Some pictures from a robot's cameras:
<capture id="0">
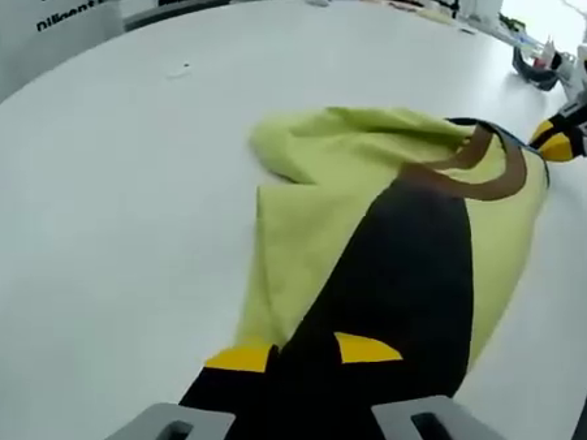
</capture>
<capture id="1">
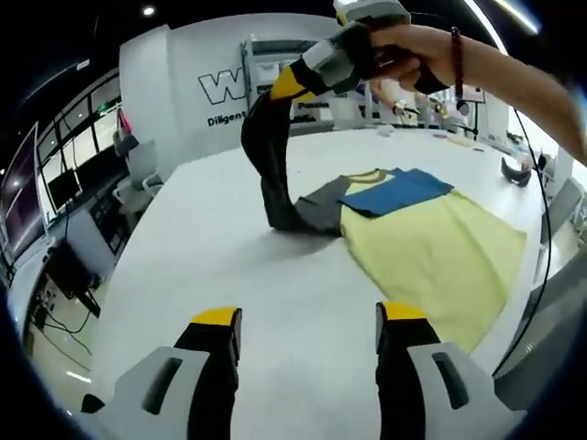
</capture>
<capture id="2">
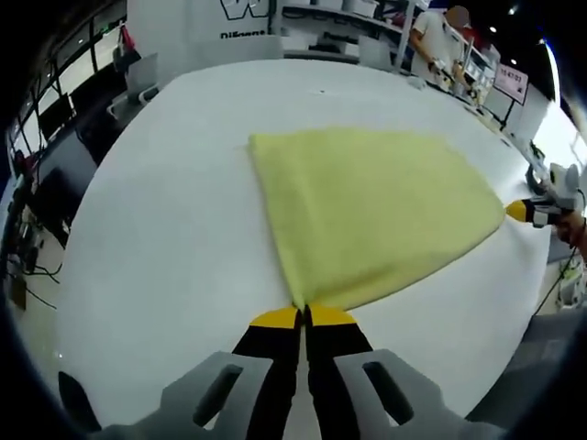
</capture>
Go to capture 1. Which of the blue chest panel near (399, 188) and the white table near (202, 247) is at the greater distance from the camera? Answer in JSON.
{"answer": "blue chest panel"}
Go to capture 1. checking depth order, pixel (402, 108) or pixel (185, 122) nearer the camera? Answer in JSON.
{"answer": "pixel (402, 108)"}
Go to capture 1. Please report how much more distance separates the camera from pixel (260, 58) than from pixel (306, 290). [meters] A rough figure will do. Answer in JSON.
{"answer_m": 1.73}
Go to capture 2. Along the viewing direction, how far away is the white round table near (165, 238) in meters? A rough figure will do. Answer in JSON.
{"answer_m": 0.15}
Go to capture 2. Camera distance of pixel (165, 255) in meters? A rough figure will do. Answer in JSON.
{"answer_m": 0.14}
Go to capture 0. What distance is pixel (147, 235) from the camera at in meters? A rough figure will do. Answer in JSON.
{"answer_m": 0.16}
